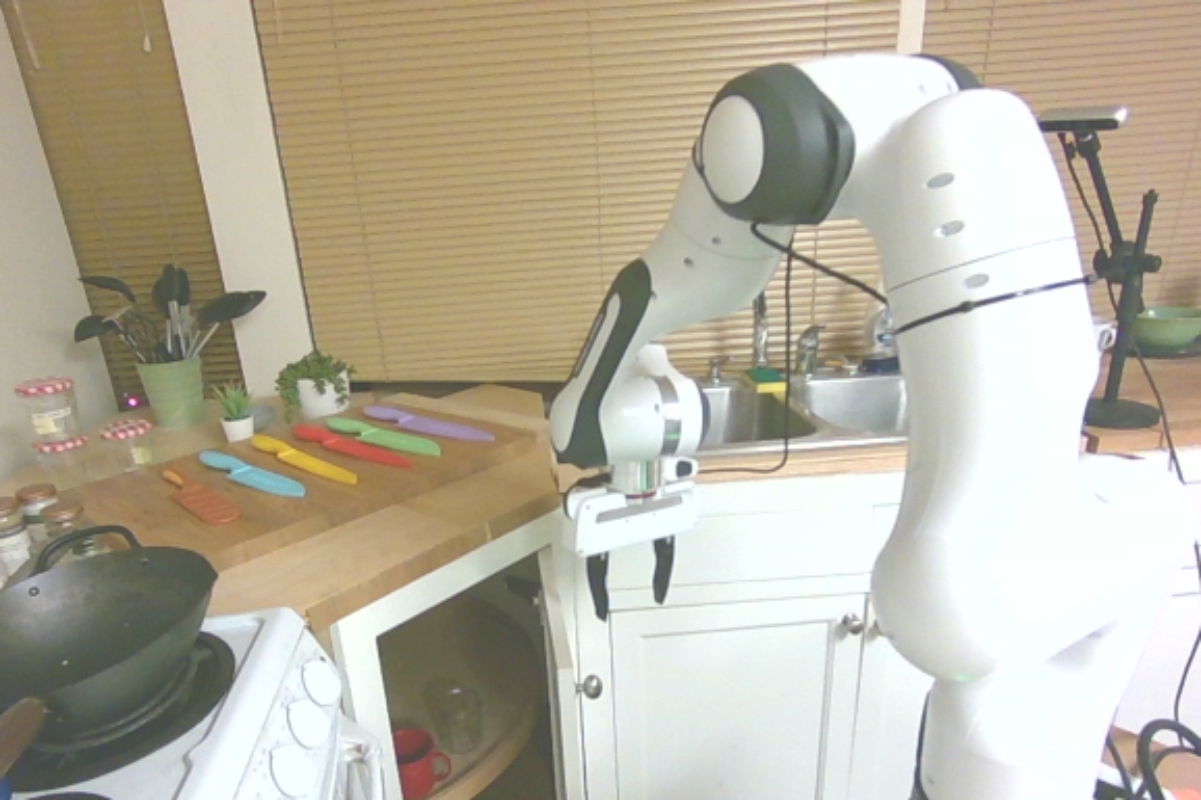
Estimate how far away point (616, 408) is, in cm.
87.6
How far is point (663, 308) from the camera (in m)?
0.754
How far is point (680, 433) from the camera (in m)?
0.900
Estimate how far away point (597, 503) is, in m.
1.007
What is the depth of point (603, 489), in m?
1.018
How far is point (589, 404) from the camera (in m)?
0.847
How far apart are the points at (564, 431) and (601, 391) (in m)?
0.072
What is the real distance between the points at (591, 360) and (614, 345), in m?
0.045
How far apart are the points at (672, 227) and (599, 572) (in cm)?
45.9
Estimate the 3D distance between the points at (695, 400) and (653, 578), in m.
0.304
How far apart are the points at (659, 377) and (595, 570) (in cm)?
27.2
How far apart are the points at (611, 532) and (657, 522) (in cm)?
7.2
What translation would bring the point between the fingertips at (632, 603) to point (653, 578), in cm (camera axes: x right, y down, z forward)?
3.0, -3.2, 1.7
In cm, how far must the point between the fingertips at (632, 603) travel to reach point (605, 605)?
5.2
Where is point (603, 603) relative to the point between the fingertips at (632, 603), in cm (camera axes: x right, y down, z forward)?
-4.1, -0.4, -3.2
